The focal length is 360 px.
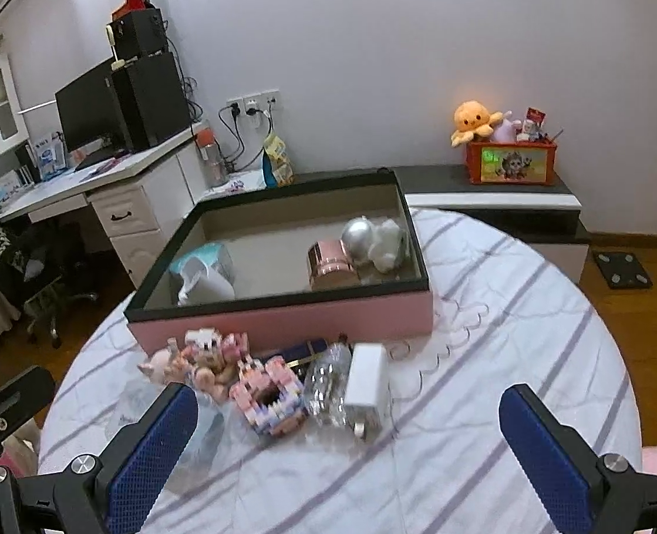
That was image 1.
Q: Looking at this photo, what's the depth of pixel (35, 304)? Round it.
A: About 61 inches.
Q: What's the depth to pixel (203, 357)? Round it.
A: I'd estimate 11 inches.
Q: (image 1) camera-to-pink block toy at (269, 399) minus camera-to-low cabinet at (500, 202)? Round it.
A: That's about -32 inches.
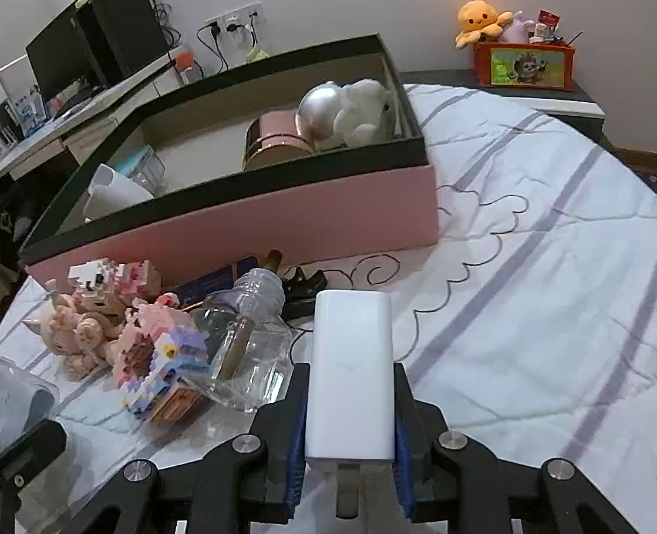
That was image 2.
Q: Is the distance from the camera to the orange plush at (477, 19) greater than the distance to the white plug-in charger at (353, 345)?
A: Yes.
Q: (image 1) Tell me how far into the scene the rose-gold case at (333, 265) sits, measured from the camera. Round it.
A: 13 inches or so.
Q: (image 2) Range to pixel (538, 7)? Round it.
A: It's roughly 34 inches from the lens.
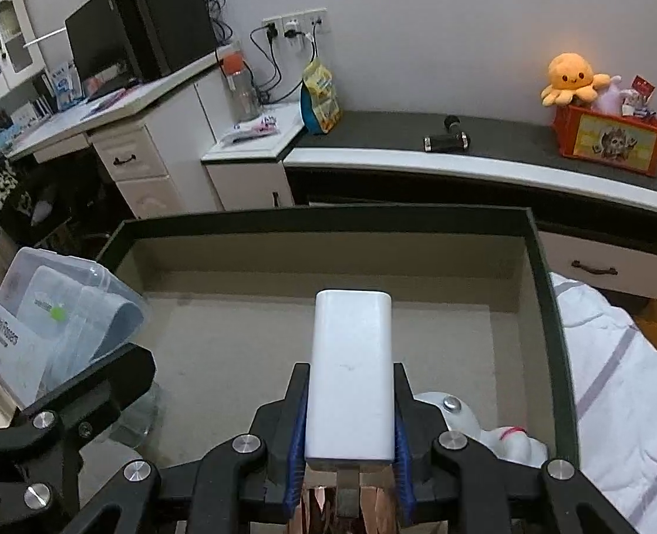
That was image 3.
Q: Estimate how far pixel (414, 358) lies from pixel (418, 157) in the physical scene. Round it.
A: roughly 32 inches
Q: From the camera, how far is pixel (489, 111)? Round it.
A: Estimated at 40 inches.
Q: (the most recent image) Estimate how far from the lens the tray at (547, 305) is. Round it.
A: Approximately 5 inches.
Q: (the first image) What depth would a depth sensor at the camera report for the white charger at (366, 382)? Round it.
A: The camera is 9 inches from the white charger at (366, 382).
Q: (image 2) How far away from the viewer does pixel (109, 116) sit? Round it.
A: 37 inches from the camera.
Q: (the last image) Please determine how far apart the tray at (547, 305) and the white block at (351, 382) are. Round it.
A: They're about 4 inches apart.
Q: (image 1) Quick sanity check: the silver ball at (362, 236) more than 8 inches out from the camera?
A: Yes.
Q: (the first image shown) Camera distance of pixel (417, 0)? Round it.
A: Around 41 inches.
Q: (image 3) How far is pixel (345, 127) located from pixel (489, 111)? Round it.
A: approx 19 inches
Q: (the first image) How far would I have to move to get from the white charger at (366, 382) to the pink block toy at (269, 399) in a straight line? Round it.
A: Somewhere around 3 inches.
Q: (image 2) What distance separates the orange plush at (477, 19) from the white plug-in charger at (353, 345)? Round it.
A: About 46 inches, straight-line.
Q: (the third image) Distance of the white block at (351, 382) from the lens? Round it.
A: 4 inches or so.
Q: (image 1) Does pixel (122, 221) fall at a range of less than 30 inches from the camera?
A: No.
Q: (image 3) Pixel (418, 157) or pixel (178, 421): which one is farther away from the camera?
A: Pixel (418, 157), it's more distant.
